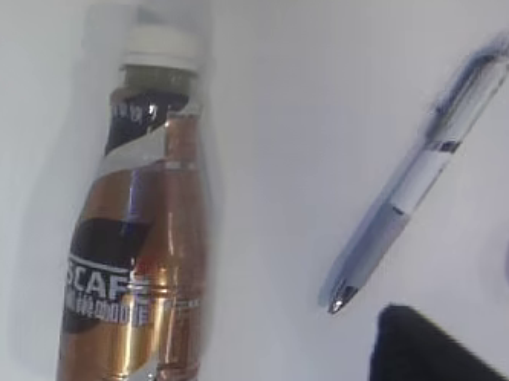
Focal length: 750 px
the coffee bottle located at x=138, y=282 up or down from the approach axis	down
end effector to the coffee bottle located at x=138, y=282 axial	15 centimeters
